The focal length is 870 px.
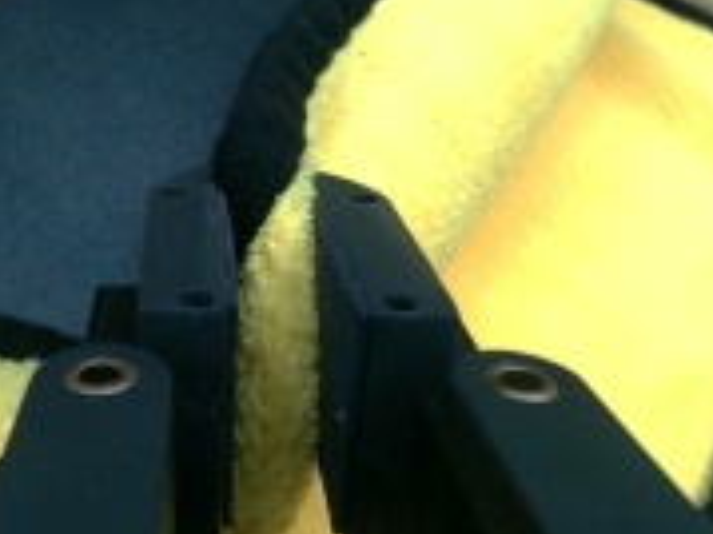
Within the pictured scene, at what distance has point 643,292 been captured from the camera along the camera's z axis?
21.0 cm

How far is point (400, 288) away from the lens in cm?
8.2

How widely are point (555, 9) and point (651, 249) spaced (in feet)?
0.23

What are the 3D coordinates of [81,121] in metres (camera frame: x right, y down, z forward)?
(-0.061, -0.032, 0.184)

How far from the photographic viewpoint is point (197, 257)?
8.6 cm

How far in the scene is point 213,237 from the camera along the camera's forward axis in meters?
0.09

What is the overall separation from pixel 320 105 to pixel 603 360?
0.307 feet

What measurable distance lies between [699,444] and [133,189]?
125 millimetres

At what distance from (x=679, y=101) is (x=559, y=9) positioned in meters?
0.09

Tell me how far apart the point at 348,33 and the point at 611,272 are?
0.09m

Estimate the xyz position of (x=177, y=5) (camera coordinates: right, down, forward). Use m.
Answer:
(-0.045, -0.066, 0.210)

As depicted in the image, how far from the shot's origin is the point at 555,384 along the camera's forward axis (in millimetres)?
75

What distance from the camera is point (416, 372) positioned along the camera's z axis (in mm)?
80

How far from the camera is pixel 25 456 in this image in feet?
0.19

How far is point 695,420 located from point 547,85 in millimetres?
75

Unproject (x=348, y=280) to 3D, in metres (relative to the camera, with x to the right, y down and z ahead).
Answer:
(-0.001, 0.001, 0.084)

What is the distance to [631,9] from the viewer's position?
0.27m

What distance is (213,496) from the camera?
81 mm

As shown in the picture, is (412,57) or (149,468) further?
(412,57)

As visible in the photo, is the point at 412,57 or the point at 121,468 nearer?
the point at 121,468
